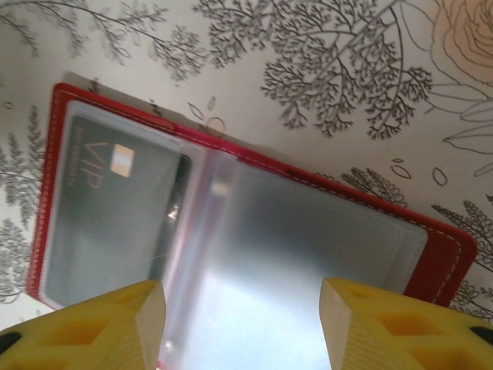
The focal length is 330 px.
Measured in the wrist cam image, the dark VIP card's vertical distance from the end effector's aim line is 0.6cm up.
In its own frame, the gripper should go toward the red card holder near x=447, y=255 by 6.0cm right and 0.9cm up.
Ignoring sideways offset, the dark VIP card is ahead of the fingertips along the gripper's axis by 4.7cm.
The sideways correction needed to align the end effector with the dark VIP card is 4.9cm left.
